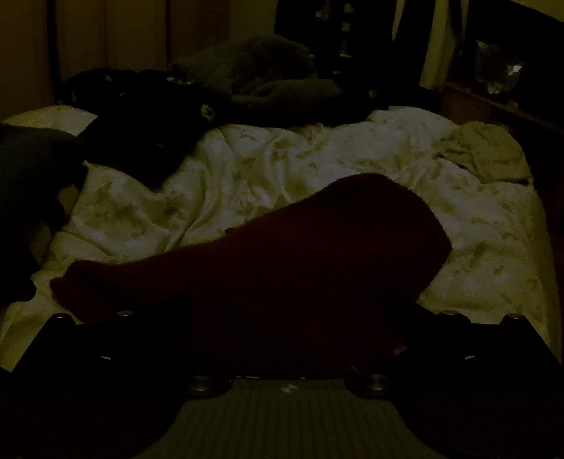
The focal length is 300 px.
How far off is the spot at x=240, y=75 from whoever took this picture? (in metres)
Approximately 0.70 m.
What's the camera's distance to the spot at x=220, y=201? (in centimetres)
Around 49 cm.
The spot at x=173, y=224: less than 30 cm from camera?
No.
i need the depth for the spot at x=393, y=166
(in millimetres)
About 647 mm from the camera.
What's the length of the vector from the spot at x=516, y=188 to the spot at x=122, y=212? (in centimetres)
It comes to 82 cm.
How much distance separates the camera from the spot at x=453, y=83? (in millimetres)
About 1501 mm from the camera.
